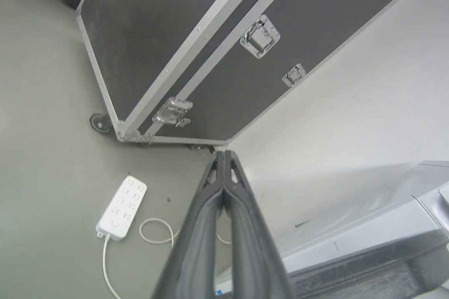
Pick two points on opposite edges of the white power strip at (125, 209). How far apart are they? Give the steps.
Real size ~ 10.2 cm
Opposite edges: (110, 202), (135, 214)
Size in the image = sqrt((135 - 110)**2 + (214 - 202)**2) = 28 px
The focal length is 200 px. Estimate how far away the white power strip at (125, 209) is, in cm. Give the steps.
Distance = focal length * real size / size in the image = 200 * 10.2 / 28 = 72.9 cm
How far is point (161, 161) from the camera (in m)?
1.097
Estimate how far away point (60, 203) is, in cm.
64.0
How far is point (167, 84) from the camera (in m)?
0.753
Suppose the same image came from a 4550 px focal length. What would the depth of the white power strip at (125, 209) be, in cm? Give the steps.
Distance = focal length * real size / size in the image = 4550 * 10.2 / 28 = 1657.5 cm
